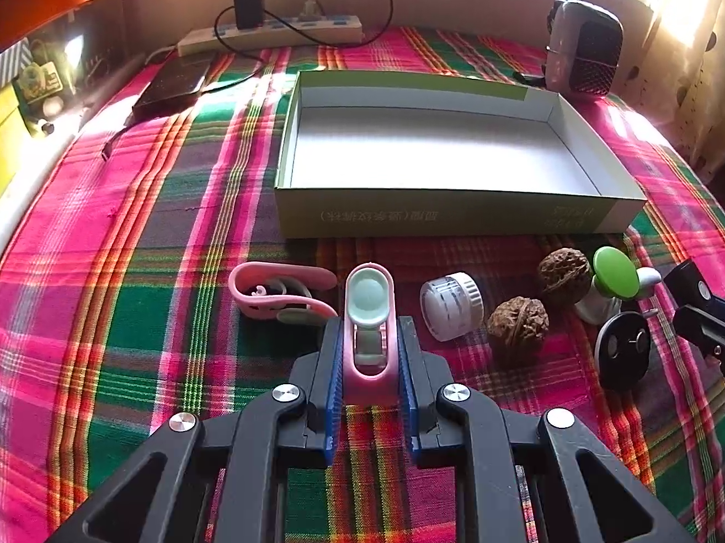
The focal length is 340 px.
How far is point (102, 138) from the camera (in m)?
0.243
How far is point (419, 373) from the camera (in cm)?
8.5
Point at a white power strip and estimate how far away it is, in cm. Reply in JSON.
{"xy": [332, 28], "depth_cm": 38.3}
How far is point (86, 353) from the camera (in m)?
0.125
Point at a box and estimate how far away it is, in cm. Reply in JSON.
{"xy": [378, 153], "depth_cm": 23.3}
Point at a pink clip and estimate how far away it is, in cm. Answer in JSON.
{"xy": [369, 385], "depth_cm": 9.6}
